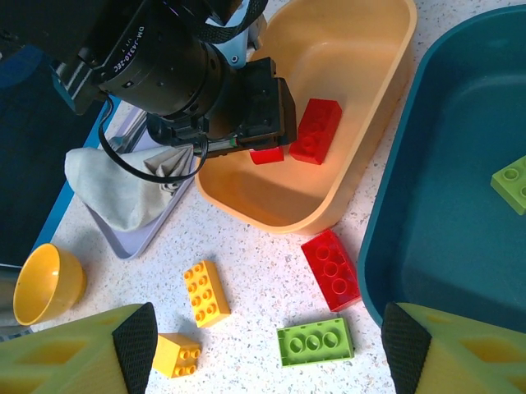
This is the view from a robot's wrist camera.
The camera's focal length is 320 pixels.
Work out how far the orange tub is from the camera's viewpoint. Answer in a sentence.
I'd estimate 36.1 cm.

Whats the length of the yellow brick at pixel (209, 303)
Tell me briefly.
Roughly 6.5 cm.

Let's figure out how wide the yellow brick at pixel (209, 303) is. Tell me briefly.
Around 3.5 cm across.

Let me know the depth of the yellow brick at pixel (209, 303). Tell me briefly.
Somewhere near 33.2 cm.

